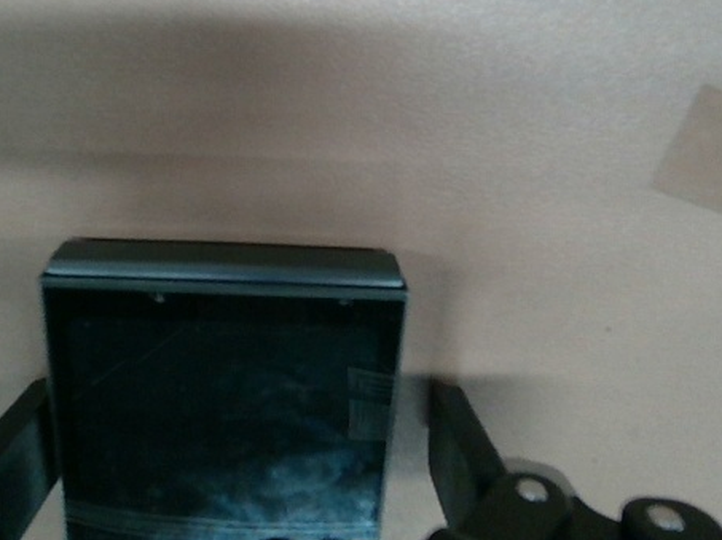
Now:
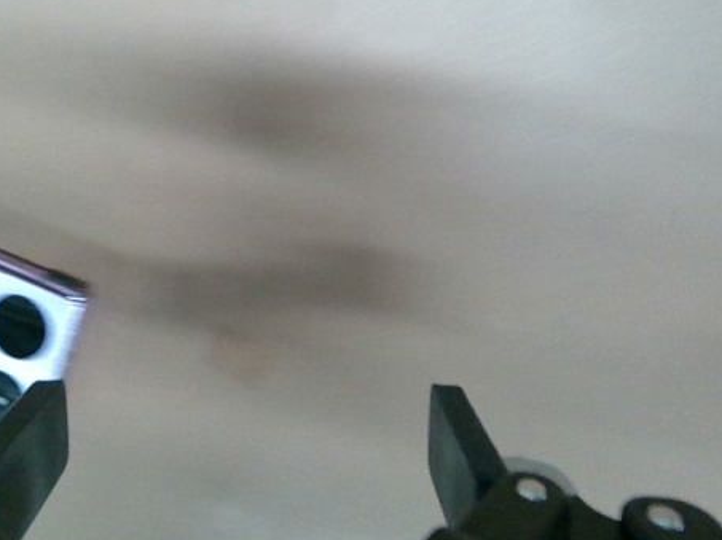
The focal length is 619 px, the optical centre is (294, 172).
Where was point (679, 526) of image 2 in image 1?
on the gripper
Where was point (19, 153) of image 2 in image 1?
out of view
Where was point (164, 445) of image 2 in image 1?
[556, 385]
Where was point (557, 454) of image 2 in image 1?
out of view
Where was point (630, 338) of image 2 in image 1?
out of view
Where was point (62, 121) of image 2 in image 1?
out of view
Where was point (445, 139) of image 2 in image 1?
out of view
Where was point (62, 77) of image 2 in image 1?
out of view
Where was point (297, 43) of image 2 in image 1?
out of view
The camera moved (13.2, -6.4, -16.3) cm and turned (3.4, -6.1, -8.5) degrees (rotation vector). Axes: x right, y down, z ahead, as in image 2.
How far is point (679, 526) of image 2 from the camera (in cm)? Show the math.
Same point in image 1: it moves with the camera, so can't triangulate
Depth by eye ≈ 9.2 cm
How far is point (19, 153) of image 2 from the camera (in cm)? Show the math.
Same point in image 1: out of view, so can't triangulate
Depth by eye ≈ 27.5 cm
